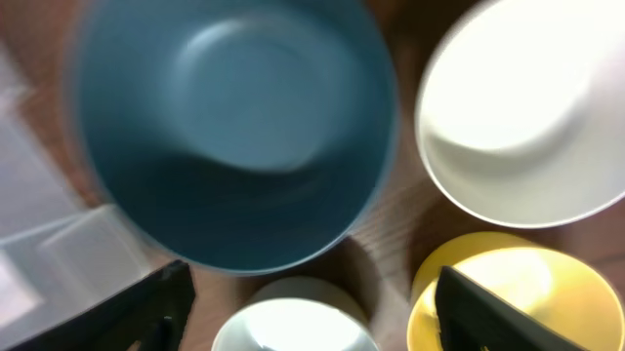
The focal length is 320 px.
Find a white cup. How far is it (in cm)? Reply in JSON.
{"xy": [520, 115], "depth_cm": 19.6}
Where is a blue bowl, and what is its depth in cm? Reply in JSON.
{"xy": [232, 92], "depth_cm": 21.3}
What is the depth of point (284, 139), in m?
0.217
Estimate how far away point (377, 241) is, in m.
0.229
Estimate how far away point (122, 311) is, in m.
0.071
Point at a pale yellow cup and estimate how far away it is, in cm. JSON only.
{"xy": [543, 281], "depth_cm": 21.8}
